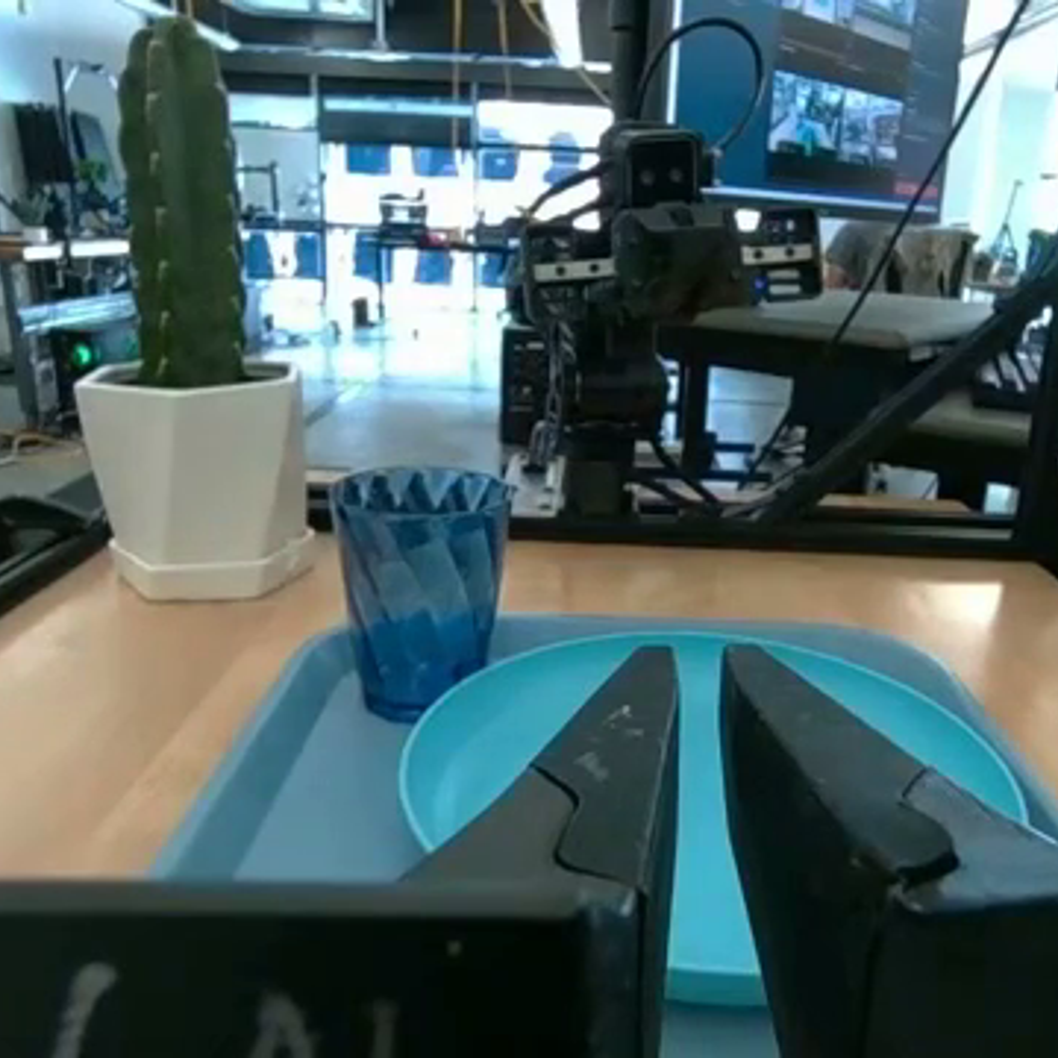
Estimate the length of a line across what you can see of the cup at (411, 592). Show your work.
Actual span ~ 7.6 cm
Endpoints: (347, 601), (501, 580)
Span in pixels = sqrt((501 - 347)**2 + (601 - 580)**2) = 155 px
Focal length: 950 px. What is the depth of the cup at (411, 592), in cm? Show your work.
Depth = focal length * actual span / span in pixels = 950 * 7.6 / 155 = 46.6 cm
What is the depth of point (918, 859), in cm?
6.1
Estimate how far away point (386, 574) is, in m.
0.435
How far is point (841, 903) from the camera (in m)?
0.067
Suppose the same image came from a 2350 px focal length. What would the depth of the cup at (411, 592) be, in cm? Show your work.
Depth = focal length * actual span / span in pixels = 2350 * 7.6 / 155 = 115.2 cm
